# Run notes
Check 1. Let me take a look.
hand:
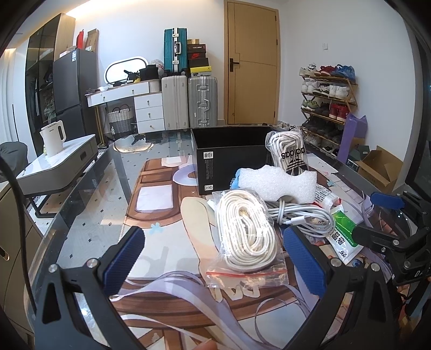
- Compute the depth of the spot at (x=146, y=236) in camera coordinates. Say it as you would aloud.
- Eighteen centimetres
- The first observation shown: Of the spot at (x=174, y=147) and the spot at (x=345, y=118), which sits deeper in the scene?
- The spot at (x=345, y=118)
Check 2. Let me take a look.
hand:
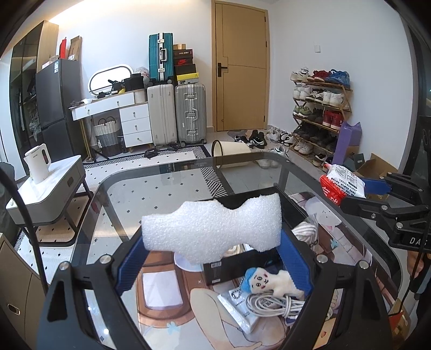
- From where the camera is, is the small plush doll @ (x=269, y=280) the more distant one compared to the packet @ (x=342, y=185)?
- Yes
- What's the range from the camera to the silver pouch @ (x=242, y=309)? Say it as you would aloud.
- Seventeen centimetres
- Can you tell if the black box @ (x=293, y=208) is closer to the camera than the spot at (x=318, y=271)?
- No
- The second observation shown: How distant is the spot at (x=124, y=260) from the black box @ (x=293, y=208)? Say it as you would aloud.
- Twenty-six centimetres
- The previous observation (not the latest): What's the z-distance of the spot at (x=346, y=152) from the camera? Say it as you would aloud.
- One hundred nine centimetres
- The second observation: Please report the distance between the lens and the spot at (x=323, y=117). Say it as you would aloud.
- One hundred twenty-seven centimetres
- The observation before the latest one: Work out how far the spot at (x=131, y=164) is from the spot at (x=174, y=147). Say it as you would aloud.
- Fourteen centimetres
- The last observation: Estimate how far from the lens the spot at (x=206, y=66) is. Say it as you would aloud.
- One hundred eighty-nine centimetres
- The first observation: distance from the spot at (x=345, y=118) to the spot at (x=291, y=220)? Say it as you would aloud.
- One hundred fifty-five centimetres
